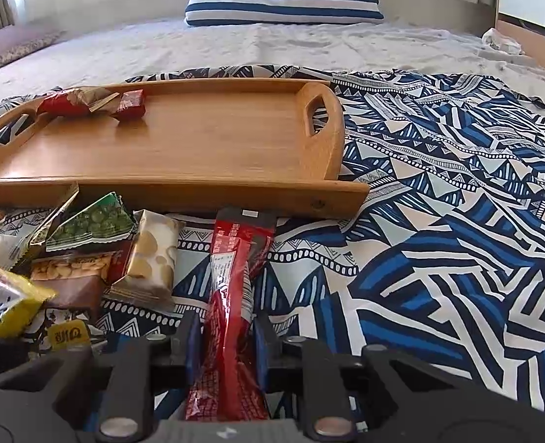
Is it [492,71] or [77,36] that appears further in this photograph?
[77,36]

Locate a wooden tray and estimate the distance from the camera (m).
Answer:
[212, 151], 0.305 m

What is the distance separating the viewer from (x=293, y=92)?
428 millimetres

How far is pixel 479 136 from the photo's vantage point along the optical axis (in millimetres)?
340

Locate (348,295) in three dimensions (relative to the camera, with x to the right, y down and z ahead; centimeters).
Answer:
(4.0, 3.8, 18.7)

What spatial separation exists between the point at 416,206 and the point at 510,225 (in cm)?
8.0

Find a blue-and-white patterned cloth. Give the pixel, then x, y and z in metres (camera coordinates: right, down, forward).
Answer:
(477,235), at (0.144, 0.008, 0.227)

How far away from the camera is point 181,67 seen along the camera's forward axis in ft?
1.95

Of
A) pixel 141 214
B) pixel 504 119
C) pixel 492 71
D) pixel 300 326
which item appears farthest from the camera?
pixel 492 71

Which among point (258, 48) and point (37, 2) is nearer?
point (258, 48)

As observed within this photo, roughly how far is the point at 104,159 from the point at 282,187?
175 millimetres

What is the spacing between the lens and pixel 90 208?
0.19 m

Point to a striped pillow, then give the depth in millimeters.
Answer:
(281, 12), 1031 millimeters

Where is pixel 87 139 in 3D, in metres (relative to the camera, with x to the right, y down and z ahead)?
(-0.187, -0.086, 0.335)

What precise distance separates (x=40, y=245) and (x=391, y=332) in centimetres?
19.6

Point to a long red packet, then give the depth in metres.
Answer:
(232,284), 0.154 metres

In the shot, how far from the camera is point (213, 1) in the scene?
1028 mm

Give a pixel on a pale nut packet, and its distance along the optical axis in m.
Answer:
(153,259), 0.183 m

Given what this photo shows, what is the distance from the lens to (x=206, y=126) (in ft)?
1.14

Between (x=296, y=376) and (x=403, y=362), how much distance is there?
2.7cm

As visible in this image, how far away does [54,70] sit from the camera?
2.342 feet

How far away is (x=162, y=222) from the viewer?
0.21m
